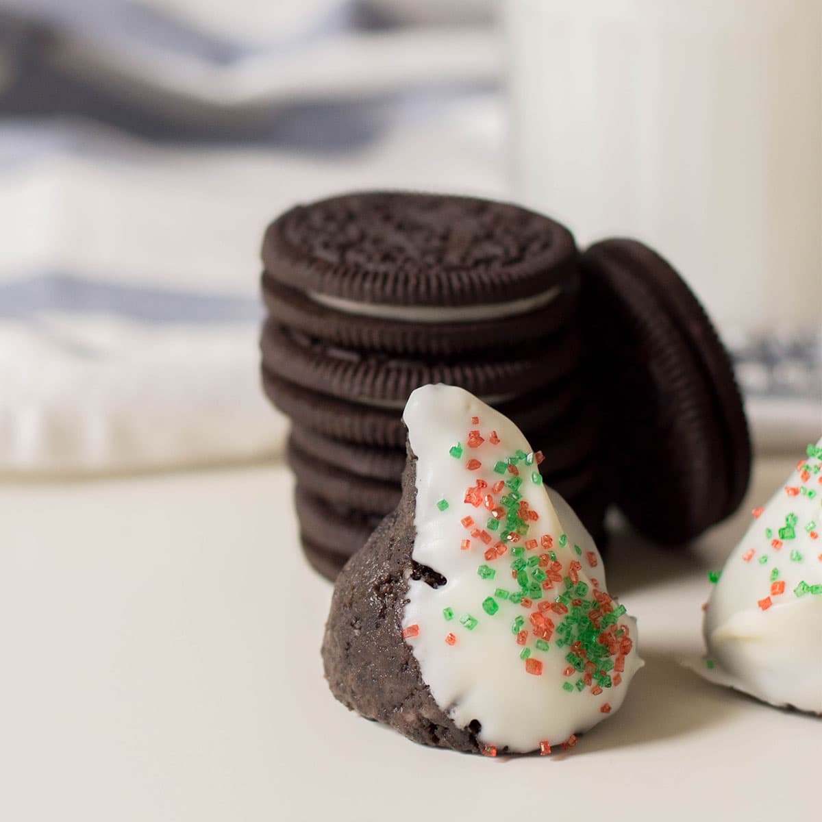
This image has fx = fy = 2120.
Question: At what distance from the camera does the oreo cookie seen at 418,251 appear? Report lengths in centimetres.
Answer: 30.6 centimeters

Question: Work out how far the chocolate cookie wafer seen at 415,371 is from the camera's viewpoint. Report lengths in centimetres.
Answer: 29.6 centimeters

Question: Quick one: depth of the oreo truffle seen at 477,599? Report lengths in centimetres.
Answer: 26.5 centimeters

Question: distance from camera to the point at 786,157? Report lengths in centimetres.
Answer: 38.4 centimeters

